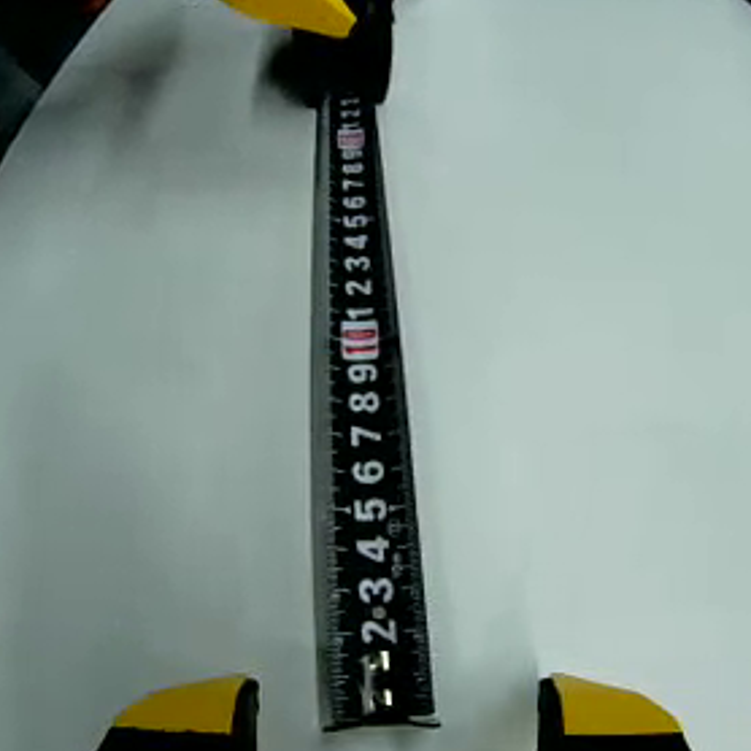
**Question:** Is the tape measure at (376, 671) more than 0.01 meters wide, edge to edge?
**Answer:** Yep.

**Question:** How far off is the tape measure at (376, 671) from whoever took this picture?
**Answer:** 11.6 centimeters.

